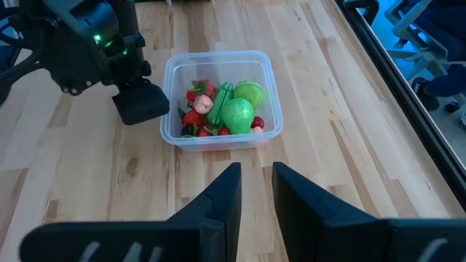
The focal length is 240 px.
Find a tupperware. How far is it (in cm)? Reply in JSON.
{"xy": [172, 72], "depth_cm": 37.9}
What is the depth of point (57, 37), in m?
0.210
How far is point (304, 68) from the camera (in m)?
0.475
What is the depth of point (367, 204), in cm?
33.7
